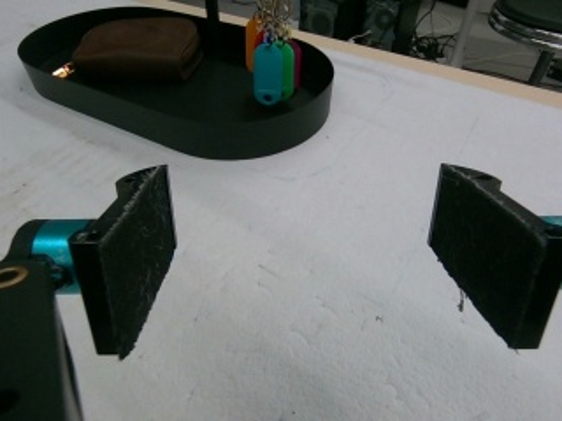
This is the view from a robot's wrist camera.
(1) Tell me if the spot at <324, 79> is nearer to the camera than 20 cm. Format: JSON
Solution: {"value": false}
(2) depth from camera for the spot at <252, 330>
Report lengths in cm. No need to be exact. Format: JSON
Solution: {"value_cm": 17}
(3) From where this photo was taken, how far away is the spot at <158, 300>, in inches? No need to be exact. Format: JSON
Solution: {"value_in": 7}
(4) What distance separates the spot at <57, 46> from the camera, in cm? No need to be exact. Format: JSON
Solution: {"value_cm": 38}
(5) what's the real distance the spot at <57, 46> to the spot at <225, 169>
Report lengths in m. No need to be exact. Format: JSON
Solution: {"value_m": 0.27}
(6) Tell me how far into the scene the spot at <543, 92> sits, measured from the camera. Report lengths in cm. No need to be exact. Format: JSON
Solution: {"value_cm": 34}
